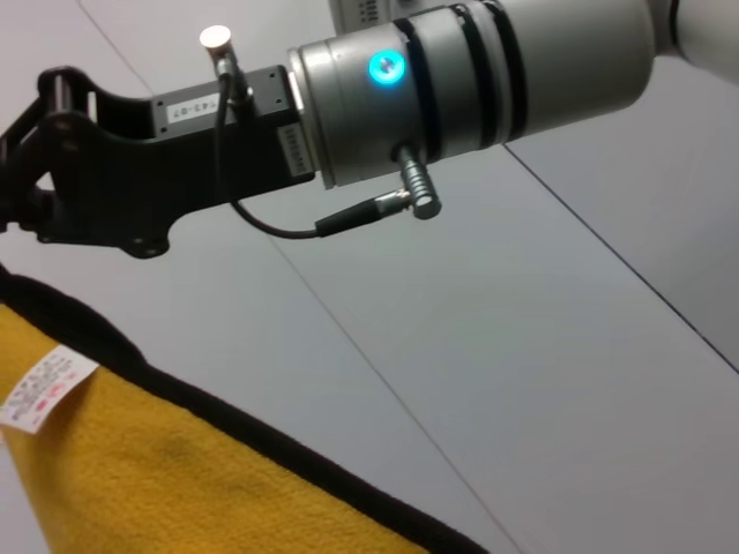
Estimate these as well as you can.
Input: Could you estimate how far the spot at pixel x=229, y=322 is from the camera (cm)?
Output: 55.8 cm
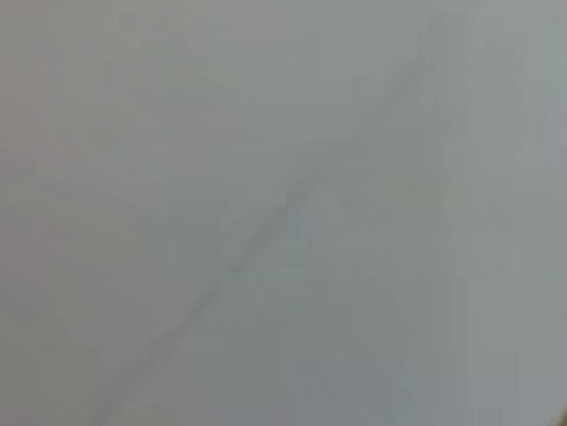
Input: Could you estimate how far the spot at pixel x=5, y=422 is from the camera (cm)?
Output: 54.0 cm
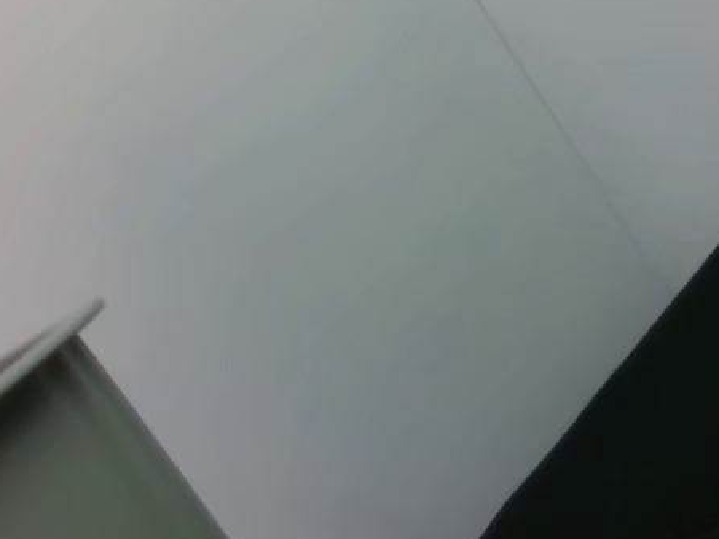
Input: Could you estimate how far the spot at pixel x=558, y=275 is from the camera (cm)?
Output: 49.0 cm
